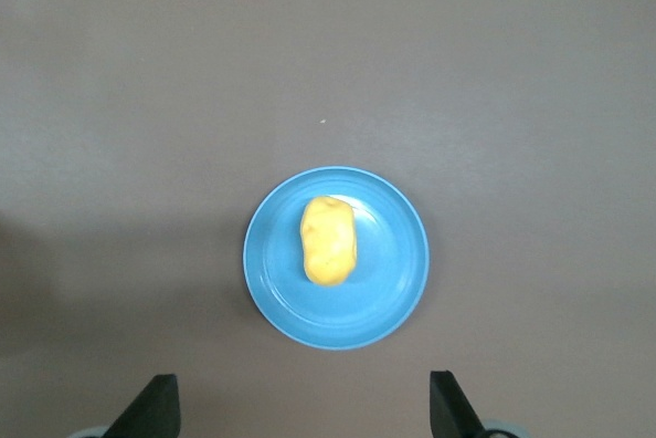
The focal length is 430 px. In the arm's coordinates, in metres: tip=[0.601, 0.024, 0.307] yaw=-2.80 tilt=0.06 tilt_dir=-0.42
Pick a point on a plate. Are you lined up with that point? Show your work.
Plate: at (350, 314)
Spot straight below the gripper: (330, 266)
Offset right in the image ≈ 0.020 m
Offset up in the image ≈ -0.061 m
Image right, in the arm's axes = (cos(yaw), sin(yaw)) = (cos(-2.80), sin(-2.80)) = (-0.942, -0.335)
Image up, in the arm's axes = (-sin(yaw), cos(yaw)) = (0.335, -0.942)
Move = offset right · image right + offset up · image up = 0.020 · (-0.942, -0.335) + (-0.061) · (0.335, -0.942) = (-0.039, 0.051) m
Goal = tip + move = (0.601, 0.024) + (-0.039, 0.051) = (0.562, 0.075) m
Length of the move = √((-0.039)² + 0.051²) = 0.064 m
Lined up (within 0.02 m)? 0.064 ≥ 0.02, so no
